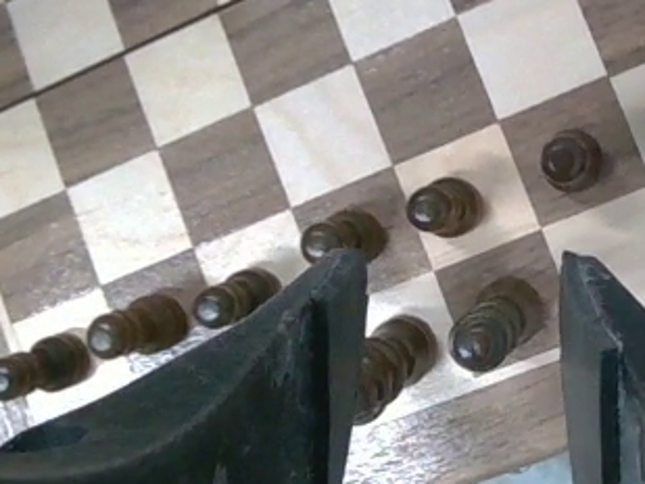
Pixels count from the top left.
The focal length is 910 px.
What's the depth of pixel (328, 451) in this frame?
0.126 metres
What's the depth of pixel (598, 188) in this frame?
0.223 metres
What's the depth of pixel (585, 86) in this frame?
0.221 metres
